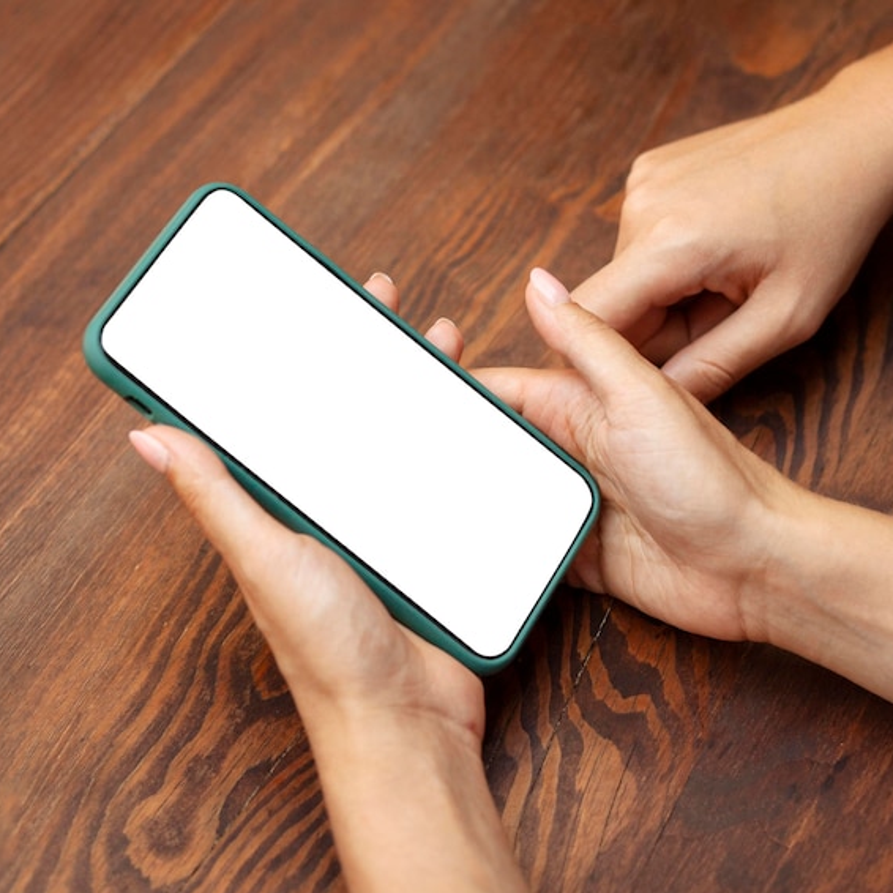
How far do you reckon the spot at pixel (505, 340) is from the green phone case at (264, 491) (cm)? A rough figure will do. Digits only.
12
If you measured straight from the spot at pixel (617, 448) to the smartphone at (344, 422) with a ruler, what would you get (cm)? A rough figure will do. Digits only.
8
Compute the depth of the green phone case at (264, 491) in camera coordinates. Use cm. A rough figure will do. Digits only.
44
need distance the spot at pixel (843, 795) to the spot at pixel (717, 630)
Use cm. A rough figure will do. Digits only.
6
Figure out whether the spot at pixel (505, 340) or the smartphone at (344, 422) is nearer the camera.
smartphone at (344, 422)
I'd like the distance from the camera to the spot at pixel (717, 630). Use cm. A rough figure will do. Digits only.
47
